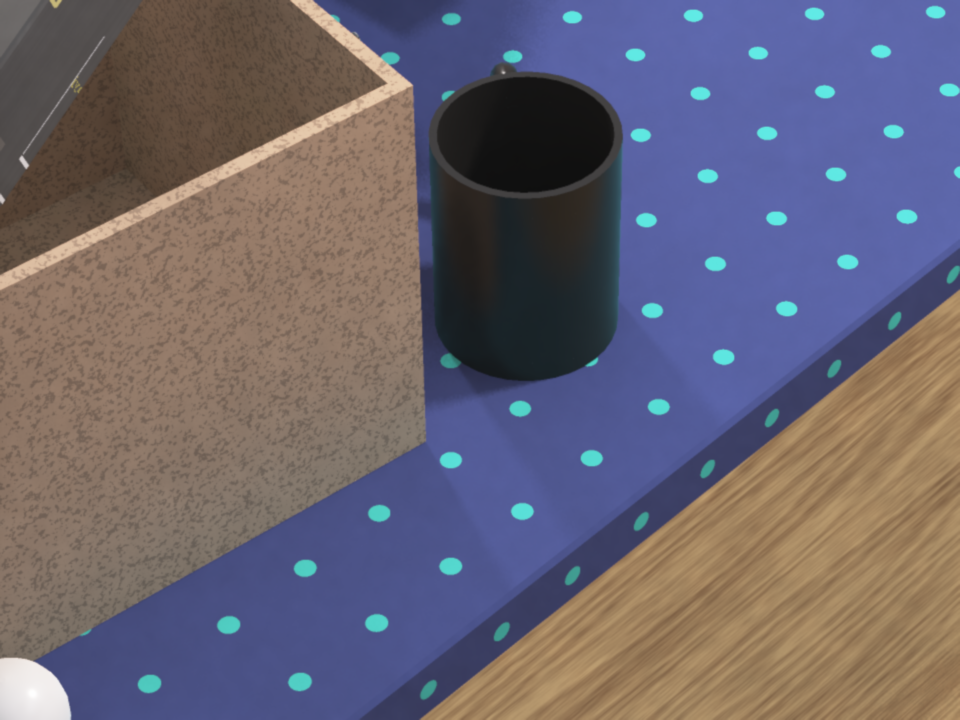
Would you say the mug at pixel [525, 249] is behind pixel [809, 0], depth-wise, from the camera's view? no
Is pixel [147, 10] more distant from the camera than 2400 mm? no
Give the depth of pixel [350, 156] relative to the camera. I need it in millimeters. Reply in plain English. Along the camera's viewing axis, pixel [350, 156] is 1003 mm out.
